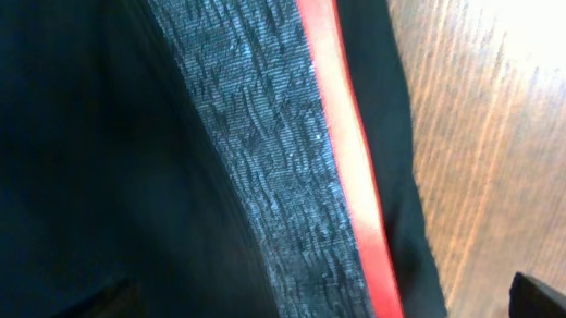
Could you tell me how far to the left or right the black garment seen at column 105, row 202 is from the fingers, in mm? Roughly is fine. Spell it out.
Ninety-two millimetres left
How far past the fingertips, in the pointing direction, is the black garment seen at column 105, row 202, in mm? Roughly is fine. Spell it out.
Sixty-one millimetres
